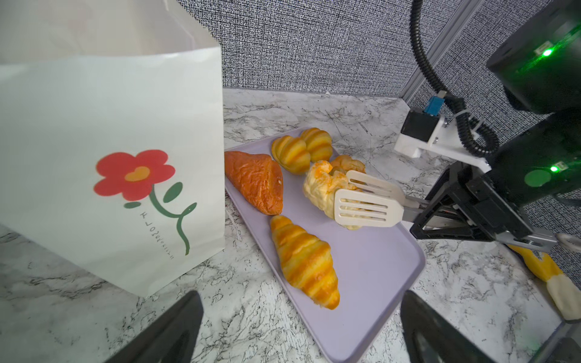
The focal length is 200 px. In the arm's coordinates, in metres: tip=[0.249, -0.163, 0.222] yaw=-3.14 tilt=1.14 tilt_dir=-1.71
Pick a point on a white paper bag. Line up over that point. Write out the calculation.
White paper bag: pixel (109, 125)
Going straight down, the gripper lands at: (249, 334)
Gap right in the image ≈ -0.095 m
Gap up in the image ≈ 0.059 m
Image right, in the arm's axes = (cos(yaw), sin(yaw)) = (cos(-3.14), sin(-3.14)) = (-1.000, -0.002)
Image up, in the arm's axes = (-sin(yaw), cos(yaw)) = (0.002, -1.000)
Move = gap right * image right + gap up * image up = -0.095 * (-1.000, -0.002) + 0.059 * (0.002, -1.000) = (0.095, -0.059) m
Target = tip + move = (0.249, -0.163) + (0.095, -0.059) = (0.344, -0.222) m
Distance to move = sqrt(0.095^2 + (-0.059)^2) = 0.112 m
Lined up to begin with (within 0.02 m)? 0.112 >= 0.02, so no
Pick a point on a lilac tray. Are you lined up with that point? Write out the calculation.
Lilac tray: pixel (376, 267)
Going straight down, the gripper lands at: (249, 334)
Gap right in the image ≈ 0.208 m
Gap up in the image ≈ 0.093 m
Image right, in the arm's axes = (cos(yaw), sin(yaw)) = (cos(-3.14), sin(-3.14)) = (-1.000, -0.002)
Image up, in the arm's axes = (-sin(yaw), cos(yaw)) = (0.002, -1.000)
Move = gap right * image right + gap up * image up = 0.208 * (-1.000, -0.002) + 0.093 * (0.002, -1.000) = (-0.208, -0.093) m
Target = tip + move = (0.249, -0.163) + (-0.208, -0.093) = (0.041, -0.256) m
Distance to move = sqrt((-0.208)^2 + (-0.093)^2) = 0.228 m
Lined up (within 0.02 m)? 0.228 >= 0.02, so no
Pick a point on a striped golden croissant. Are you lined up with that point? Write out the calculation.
Striped golden croissant: pixel (305, 261)
Going straight down, the gripper lands at: (249, 334)
Gap right in the image ≈ 0.061 m
Gap up in the image ≈ 0.077 m
Image right, in the arm's axes = (cos(yaw), sin(yaw)) = (cos(-3.14), sin(-3.14)) = (-1.000, -0.002)
Image up, in the arm's axes = (-sin(yaw), cos(yaw)) = (0.002, -1.000)
Move = gap right * image right + gap up * image up = 0.061 * (-1.000, -0.002) + 0.077 * (0.002, -1.000) = (-0.061, -0.077) m
Target = tip + move = (0.249, -0.163) + (-0.061, -0.077) = (0.188, -0.240) m
Distance to move = sqrt((-0.061)^2 + (-0.077)^2) = 0.098 m
Lined up (within 0.02 m)? 0.098 >= 0.02, so no
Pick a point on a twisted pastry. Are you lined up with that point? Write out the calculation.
Twisted pastry: pixel (320, 188)
Going straight down, the gripper lands at: (249, 334)
Gap right in the image ≈ 0.068 m
Gap up in the image ≈ 0.157 m
Image right, in the arm's axes = (cos(yaw), sin(yaw)) = (cos(-3.14), sin(-3.14)) = (-1.000, -0.002)
Image up, in the arm's axes = (-sin(yaw), cos(yaw)) = (0.002, -1.000)
Move = gap right * image right + gap up * image up = 0.068 * (-1.000, -0.002) + 0.157 * (0.002, -1.000) = (-0.068, -0.157) m
Target = tip + move = (0.249, -0.163) + (-0.068, -0.157) = (0.181, -0.320) m
Distance to move = sqrt((-0.068)^2 + (-0.157)^2) = 0.171 m
Lined up (within 0.02 m)? 0.171 >= 0.02, so no
